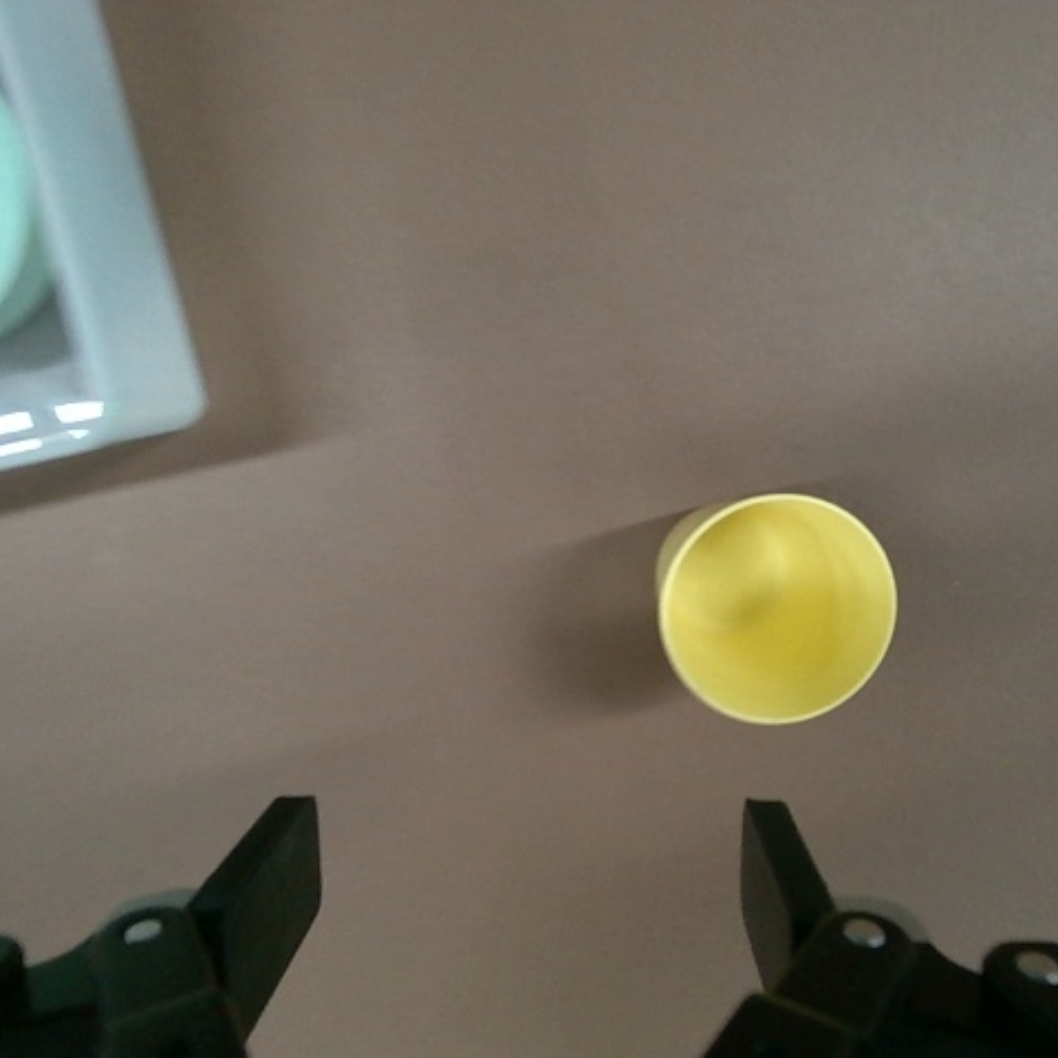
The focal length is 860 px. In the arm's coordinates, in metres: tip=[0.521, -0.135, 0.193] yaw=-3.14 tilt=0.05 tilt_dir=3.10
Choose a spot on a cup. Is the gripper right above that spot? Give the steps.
Cup: pixel (779, 596)
Spot straight below the gripper: (534, 645)
Offset right in the image ≈ 0.102 m
Offset up in the image ≈ 0.019 m
Image right, in the arm's axes = (cos(yaw), sin(yaw)) = (cos(-3.14), sin(-3.14)) = (-1.000, -0.002)
Image up, in the arm's axes = (-sin(yaw), cos(yaw)) = (0.002, -1.000)
Move = offset right × image right + offset up × image up = 0.102 × (-1.000, -0.002) + 0.019 × (0.002, -1.000) = (-0.102, -0.019) m
Goal = tip + move = (0.521, -0.135) + (-0.102, -0.019) = (0.419, -0.154) m
Length of the move = √((-0.102)² + (-0.019)²) = 0.104 m
Lined up (within 0.02 m)? 0.104 ≥ 0.02, so no
